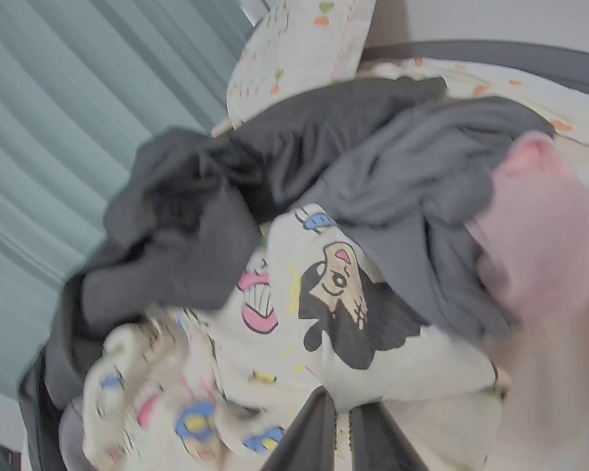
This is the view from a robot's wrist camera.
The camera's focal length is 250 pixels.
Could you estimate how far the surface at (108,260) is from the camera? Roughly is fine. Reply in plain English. The surface at (108,260) sits 16 cm from the camera.
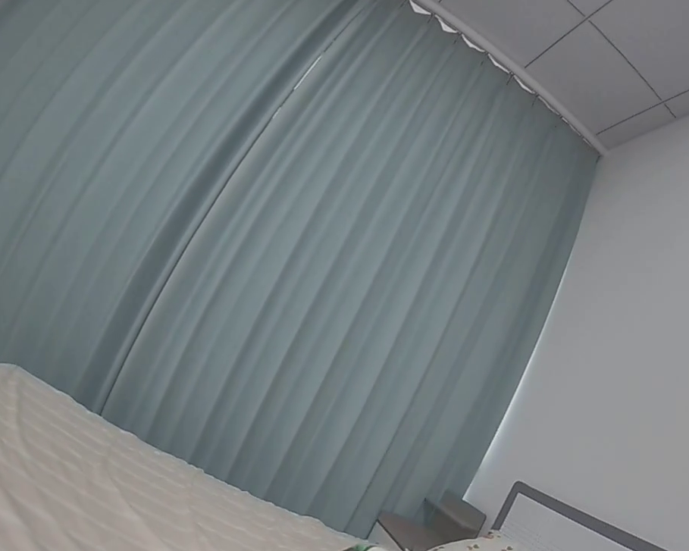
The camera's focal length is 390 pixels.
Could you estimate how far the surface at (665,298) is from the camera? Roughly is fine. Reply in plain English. The surface at (665,298) sits 128 cm from the camera.
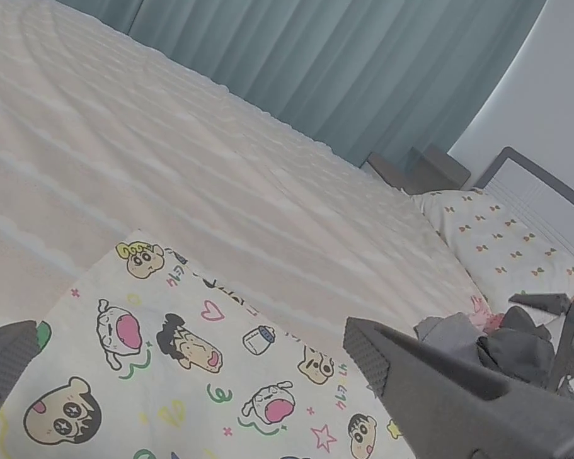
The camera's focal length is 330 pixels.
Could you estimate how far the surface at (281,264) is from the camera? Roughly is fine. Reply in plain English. The surface at (281,264) sits 44 cm from the camera.
